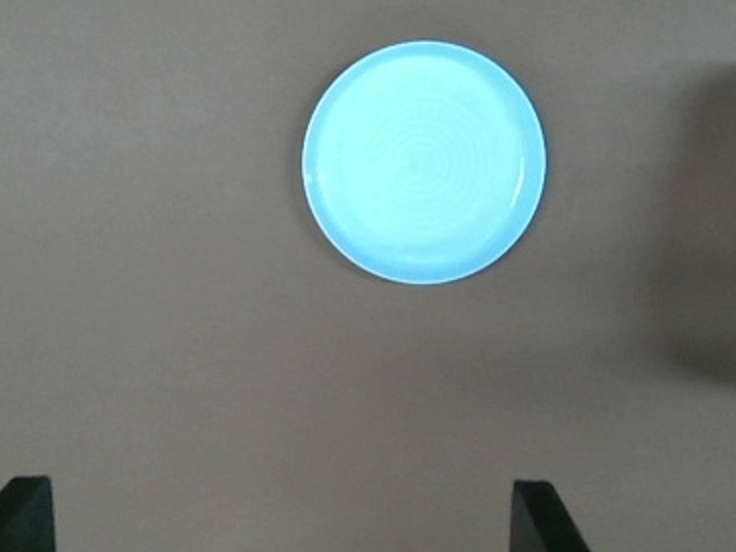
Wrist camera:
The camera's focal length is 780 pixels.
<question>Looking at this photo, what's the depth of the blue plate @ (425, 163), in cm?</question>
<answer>approximately 60.7 cm</answer>
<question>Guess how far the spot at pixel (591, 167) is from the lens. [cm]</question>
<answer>approximately 61.8 cm</answer>
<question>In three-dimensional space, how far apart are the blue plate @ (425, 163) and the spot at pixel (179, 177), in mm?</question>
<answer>approximately 195 mm</answer>
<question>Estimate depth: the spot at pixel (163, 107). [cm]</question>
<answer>approximately 60.0 cm</answer>
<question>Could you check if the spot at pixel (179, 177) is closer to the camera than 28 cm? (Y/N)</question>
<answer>N</answer>
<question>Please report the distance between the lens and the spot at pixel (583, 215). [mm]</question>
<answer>approximately 623 mm</answer>
